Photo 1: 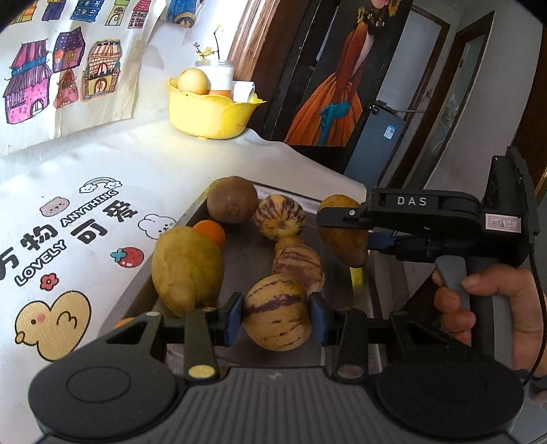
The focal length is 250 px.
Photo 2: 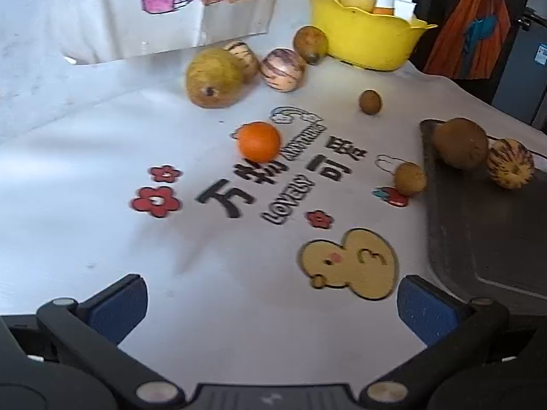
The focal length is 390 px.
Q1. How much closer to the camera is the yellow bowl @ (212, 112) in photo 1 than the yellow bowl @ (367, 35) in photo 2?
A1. 12.0 cm.

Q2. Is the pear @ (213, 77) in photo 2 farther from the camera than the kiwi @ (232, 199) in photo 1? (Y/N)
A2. Y.

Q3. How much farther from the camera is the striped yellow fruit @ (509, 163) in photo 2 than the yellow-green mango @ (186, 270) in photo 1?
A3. 18.2 cm.

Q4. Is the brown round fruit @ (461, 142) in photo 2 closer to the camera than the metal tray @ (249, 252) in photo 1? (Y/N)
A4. N.

